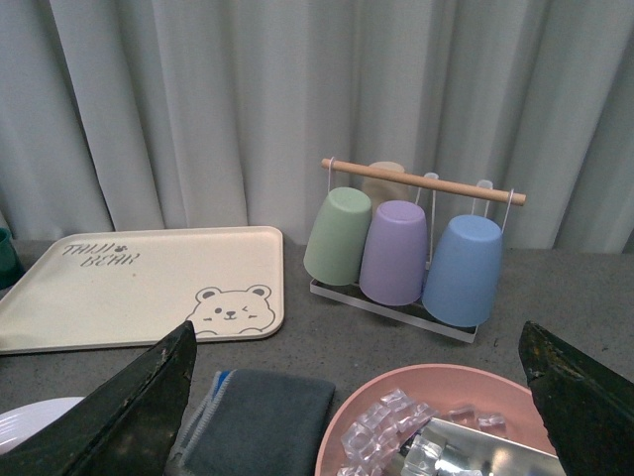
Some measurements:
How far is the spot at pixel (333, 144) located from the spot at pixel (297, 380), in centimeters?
approx. 35.8 centimeters
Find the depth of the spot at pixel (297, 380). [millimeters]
approx. 407 millimeters
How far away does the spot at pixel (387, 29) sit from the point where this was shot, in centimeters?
approx. 53.3 centimeters
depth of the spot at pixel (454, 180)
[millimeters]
approx. 655 millimeters
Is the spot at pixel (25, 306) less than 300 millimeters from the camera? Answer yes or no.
no
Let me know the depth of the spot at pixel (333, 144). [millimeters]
approx. 607 millimeters
